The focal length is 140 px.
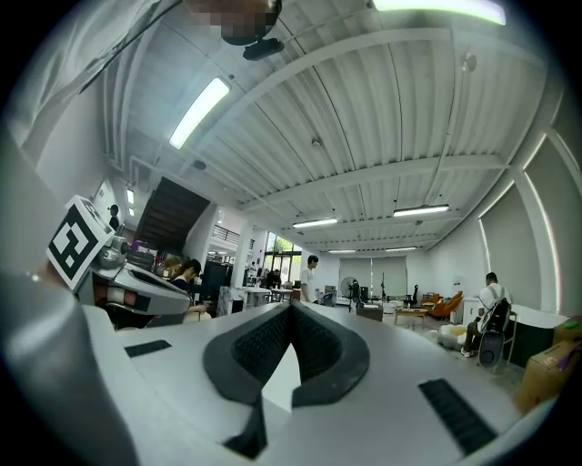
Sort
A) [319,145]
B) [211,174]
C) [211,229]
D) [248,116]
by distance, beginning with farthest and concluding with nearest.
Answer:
[211,229] > [211,174] > [319,145] > [248,116]

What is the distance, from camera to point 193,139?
4.772 feet

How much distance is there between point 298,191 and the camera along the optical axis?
8.129 ft

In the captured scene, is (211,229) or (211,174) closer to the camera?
(211,174)

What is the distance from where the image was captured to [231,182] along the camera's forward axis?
2573mm

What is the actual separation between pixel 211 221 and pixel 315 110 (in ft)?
9.794

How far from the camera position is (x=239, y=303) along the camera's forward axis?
259.8 cm

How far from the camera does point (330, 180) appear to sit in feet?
7.121

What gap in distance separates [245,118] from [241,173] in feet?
3.544

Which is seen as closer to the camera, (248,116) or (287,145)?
(248,116)

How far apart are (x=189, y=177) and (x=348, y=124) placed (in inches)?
109.15

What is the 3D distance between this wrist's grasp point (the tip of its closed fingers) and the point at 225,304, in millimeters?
2998

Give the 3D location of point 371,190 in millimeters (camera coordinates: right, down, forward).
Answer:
(1513, -832, 2345)

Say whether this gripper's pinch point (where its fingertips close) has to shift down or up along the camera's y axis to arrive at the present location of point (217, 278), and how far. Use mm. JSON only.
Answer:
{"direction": "down", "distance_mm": 972}

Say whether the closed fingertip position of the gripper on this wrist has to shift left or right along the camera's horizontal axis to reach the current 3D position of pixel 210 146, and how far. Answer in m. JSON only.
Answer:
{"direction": "left", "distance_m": 1.252}

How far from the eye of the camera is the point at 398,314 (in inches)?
113.85

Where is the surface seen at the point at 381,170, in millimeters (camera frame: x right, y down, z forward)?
(1333, -950, 1732)

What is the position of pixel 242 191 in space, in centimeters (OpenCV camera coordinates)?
(-110.2, -94.5, 286.9)

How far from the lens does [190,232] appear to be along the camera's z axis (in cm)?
345.6

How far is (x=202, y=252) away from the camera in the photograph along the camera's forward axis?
2812 mm

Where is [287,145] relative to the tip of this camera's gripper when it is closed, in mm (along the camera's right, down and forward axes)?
(-53, -1289, 1603)

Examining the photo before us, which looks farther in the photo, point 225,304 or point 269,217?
point 269,217

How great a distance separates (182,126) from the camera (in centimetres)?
103.6

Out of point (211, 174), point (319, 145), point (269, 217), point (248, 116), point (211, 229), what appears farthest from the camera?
point (269, 217)

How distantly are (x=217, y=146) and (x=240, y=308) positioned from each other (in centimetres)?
302.5

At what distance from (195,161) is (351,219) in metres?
3.683

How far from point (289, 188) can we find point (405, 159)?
2.040 metres
